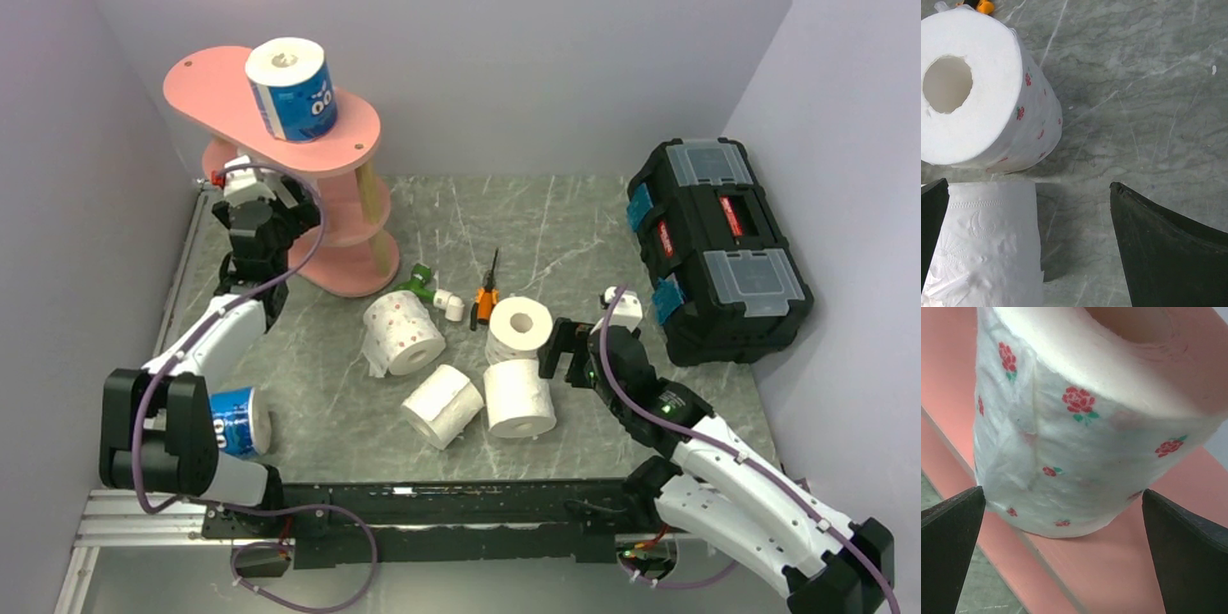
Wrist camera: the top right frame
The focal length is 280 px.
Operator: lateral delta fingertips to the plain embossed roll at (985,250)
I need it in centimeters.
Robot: 2.9 left
